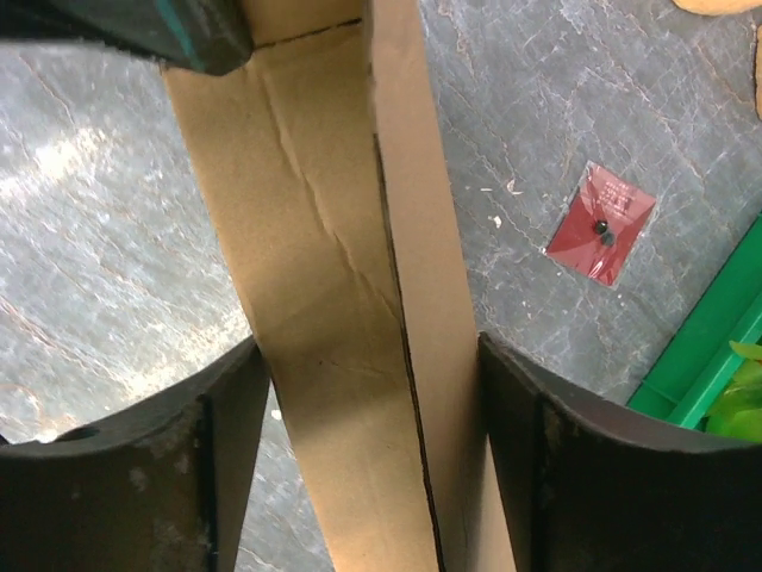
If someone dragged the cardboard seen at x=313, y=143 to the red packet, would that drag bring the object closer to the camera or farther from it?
farther
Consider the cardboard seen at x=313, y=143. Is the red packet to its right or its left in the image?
right
